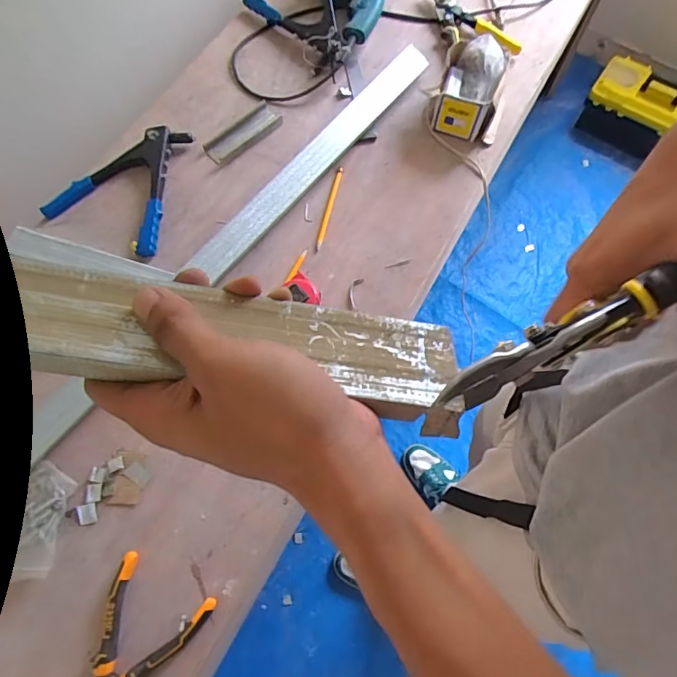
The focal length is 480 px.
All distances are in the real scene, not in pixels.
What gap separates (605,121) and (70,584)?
79.45 inches

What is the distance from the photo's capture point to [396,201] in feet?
2.71

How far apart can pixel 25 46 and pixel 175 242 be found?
864 millimetres

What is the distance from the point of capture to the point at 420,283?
2.517 feet

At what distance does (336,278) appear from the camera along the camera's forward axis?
2.514 ft

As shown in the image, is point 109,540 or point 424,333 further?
point 109,540

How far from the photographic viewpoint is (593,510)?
35.2 centimetres

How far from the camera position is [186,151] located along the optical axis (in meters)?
0.86

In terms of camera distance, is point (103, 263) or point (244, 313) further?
point (103, 263)

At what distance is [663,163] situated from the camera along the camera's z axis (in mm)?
282

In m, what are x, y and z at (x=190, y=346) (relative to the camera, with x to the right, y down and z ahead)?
(-0.058, 0.003, 0.188)

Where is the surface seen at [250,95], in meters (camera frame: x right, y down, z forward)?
(-0.170, -0.466, 0.919)

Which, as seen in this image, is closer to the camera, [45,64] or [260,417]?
[260,417]

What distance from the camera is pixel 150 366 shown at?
7.97 inches

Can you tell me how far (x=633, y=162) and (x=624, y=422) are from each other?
184.7 cm

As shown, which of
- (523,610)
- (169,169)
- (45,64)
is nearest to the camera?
(523,610)

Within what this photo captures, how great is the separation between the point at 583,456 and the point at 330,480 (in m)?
0.27

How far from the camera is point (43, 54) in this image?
4.115ft

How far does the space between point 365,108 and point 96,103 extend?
40.07 inches

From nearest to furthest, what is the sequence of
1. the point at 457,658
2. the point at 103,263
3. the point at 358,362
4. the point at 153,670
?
the point at 457,658
the point at 358,362
the point at 153,670
the point at 103,263

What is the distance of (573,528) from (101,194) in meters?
0.85

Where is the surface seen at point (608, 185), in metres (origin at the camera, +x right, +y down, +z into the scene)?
(0.983, -0.557, 1.738)

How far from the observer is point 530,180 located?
5.738 feet
